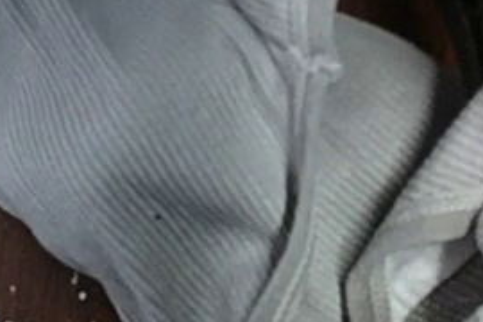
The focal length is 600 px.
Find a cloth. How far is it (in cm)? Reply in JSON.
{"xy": [287, 203], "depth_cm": 10.7}
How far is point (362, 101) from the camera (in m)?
0.117
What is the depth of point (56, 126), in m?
0.108
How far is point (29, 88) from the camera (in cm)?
11.3
